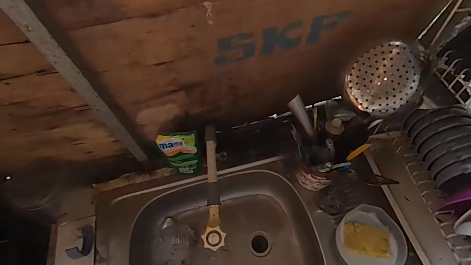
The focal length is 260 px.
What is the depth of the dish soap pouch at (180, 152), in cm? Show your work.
Endpoints: (158, 148), (199, 148)
Real size: about 11.0 cm
Size in pixels = 199 - 158 = 41 px
Distance = focal length * real size / size in pixels = 260 * 11.0 / 41 = 69.8 cm
